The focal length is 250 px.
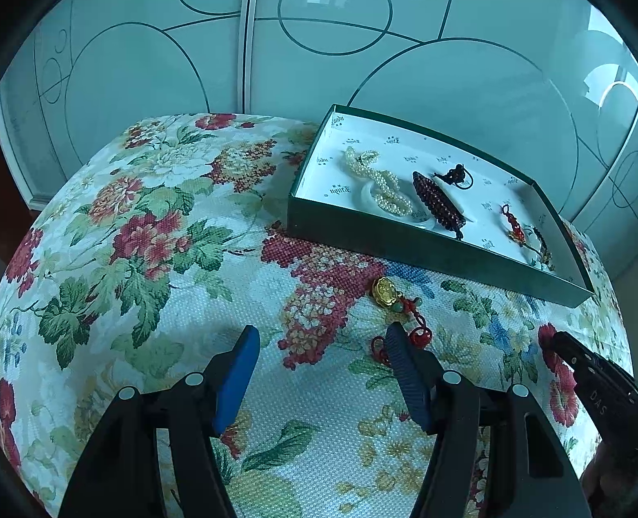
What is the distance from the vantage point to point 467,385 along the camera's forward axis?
66mm

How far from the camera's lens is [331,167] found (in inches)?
9.22

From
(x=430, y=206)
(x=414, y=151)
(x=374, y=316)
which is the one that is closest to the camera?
(x=374, y=316)

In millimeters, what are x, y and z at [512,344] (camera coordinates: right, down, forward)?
(147, 64, 140)

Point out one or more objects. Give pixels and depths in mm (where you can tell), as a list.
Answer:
- pearl strand (377, 182)
- red cord (420, 337)
- dark green box (423, 246): 154 mm
- floral cloth (156, 237): 158 mm

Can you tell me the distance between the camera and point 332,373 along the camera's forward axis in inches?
4.75

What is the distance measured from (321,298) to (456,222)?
0.126 m

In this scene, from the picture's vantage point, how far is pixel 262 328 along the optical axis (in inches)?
5.16

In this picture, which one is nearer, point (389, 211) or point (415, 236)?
point (415, 236)

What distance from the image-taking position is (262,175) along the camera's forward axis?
21.5cm

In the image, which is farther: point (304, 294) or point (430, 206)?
point (430, 206)

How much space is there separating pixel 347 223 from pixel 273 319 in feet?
0.236

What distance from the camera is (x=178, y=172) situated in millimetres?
209

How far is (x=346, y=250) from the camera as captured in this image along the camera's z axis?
0.565ft

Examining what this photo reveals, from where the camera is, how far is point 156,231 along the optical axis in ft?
0.530

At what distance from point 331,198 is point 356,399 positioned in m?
0.152

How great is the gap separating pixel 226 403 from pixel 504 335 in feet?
0.616

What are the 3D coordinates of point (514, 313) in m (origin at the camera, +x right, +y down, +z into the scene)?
(0.164, 0.044, 0.159)
